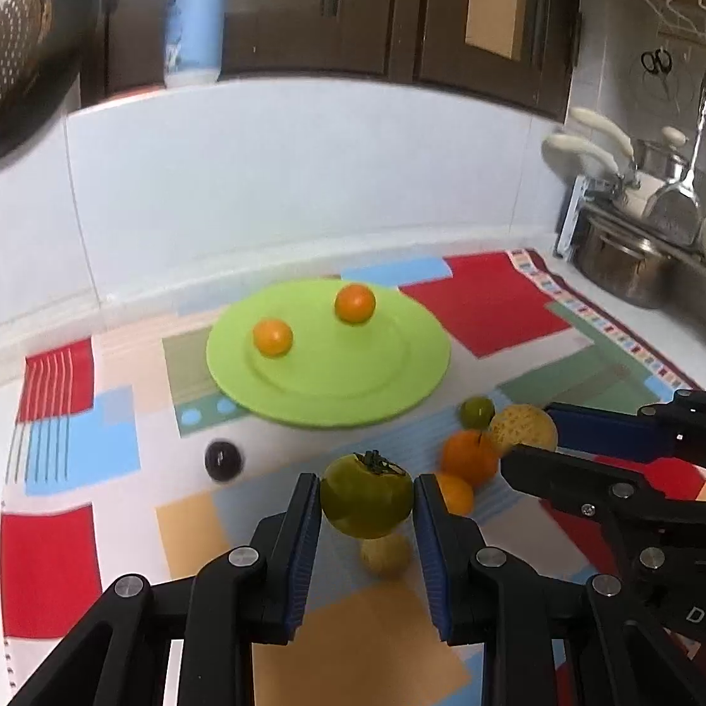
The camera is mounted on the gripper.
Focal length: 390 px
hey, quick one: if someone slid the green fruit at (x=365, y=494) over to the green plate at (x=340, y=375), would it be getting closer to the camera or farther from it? farther
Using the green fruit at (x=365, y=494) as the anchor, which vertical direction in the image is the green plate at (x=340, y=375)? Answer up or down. up
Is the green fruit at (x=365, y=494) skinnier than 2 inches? yep
